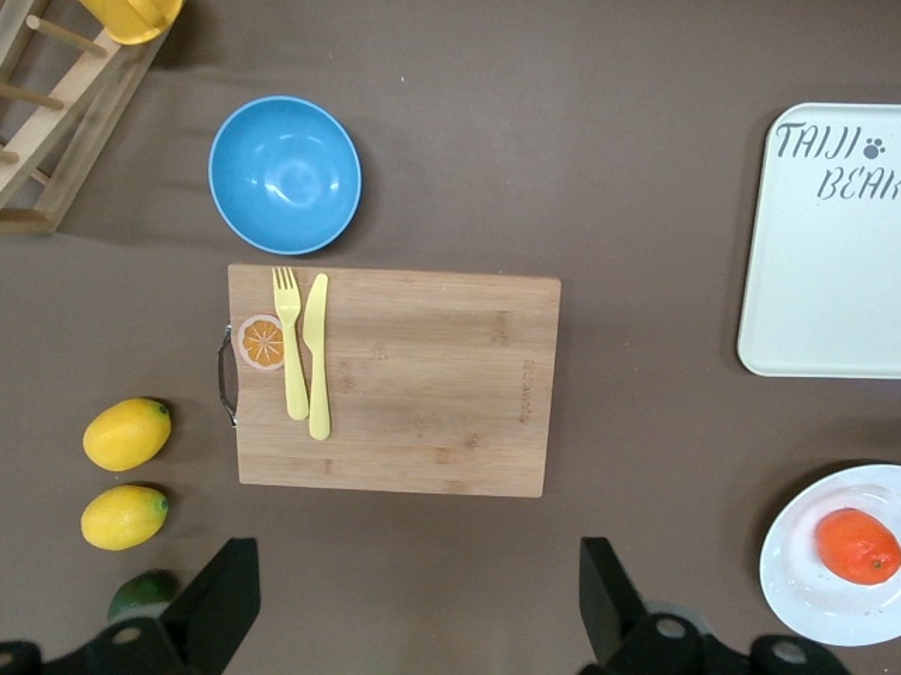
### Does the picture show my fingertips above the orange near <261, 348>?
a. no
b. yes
a

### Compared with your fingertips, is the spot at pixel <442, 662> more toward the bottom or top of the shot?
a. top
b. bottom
b

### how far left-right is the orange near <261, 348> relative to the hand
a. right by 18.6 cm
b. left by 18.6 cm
b

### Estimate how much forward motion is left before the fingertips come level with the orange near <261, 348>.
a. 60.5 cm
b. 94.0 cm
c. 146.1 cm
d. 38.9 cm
d

